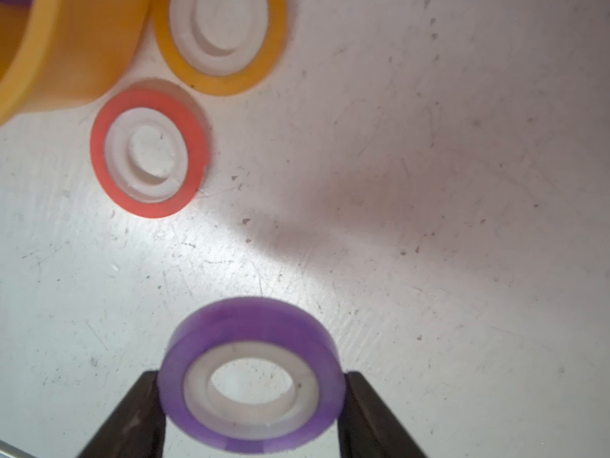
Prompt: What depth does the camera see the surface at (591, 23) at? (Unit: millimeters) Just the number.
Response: 126

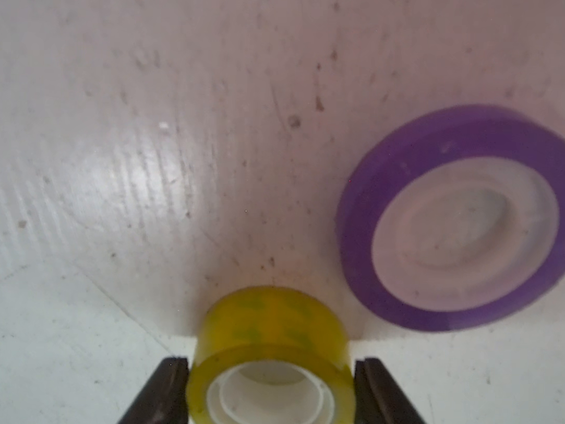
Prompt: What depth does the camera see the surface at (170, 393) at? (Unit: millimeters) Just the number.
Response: 84

